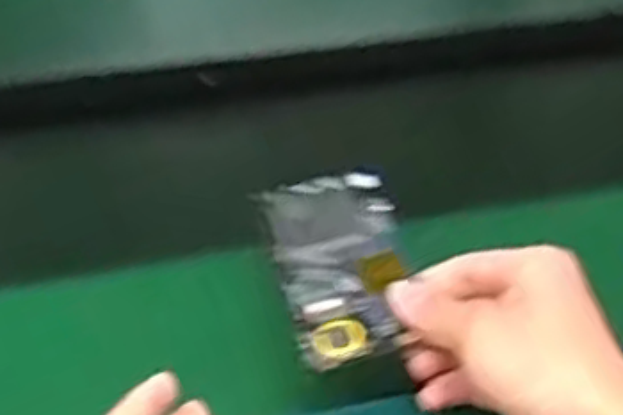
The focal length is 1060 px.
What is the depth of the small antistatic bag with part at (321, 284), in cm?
55.3
